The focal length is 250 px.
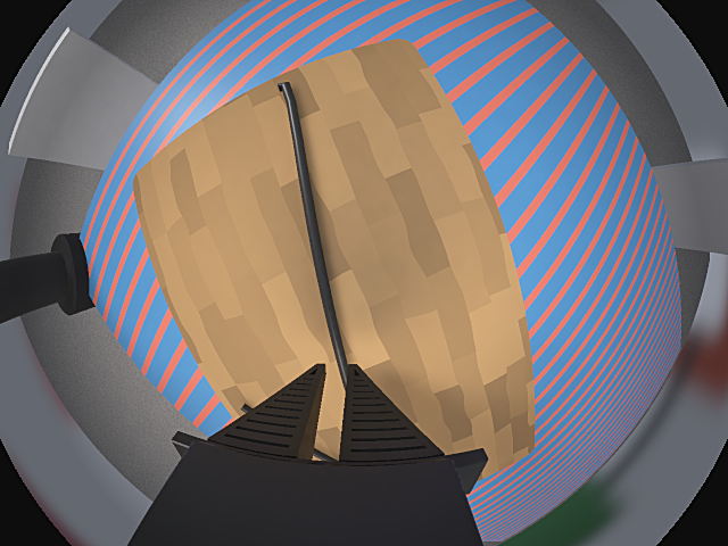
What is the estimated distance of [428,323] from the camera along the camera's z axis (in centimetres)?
15.2

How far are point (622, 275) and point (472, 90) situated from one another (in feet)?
0.75

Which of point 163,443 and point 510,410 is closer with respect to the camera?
point 510,410

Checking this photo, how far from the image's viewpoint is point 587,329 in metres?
0.16

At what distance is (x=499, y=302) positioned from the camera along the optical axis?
15.1 centimetres

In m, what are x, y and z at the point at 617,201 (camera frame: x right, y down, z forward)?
(0.243, -0.068, 0.143)

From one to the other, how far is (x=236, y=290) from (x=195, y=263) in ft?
0.12

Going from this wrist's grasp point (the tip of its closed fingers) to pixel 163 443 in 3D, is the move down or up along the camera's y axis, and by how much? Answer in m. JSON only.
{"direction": "down", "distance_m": 1.353}

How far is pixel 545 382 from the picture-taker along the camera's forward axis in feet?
0.54

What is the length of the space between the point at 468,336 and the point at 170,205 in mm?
229

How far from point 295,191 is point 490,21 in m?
0.23

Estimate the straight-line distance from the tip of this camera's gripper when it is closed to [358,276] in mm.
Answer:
55

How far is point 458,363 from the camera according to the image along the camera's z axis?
0.514 feet

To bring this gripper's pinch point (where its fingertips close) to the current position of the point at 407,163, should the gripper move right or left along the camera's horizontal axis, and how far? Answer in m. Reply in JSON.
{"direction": "right", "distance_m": 0.041}

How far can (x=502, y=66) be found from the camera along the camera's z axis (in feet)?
0.41

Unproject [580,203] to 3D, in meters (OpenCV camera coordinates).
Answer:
(0.177, -0.057, 0.143)

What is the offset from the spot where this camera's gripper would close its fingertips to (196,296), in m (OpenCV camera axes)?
(-0.102, -0.037, 0.015)

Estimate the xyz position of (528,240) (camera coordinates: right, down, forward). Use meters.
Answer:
(0.115, -0.023, 0.147)

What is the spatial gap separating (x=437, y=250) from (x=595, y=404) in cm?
29.5

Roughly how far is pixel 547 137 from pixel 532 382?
200 millimetres

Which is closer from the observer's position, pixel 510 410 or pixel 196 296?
pixel 196 296

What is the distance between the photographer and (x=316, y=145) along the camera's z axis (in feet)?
0.44

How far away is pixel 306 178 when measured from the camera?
13.1 centimetres

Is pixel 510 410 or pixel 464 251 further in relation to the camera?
pixel 510 410

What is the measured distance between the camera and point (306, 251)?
14.4 centimetres
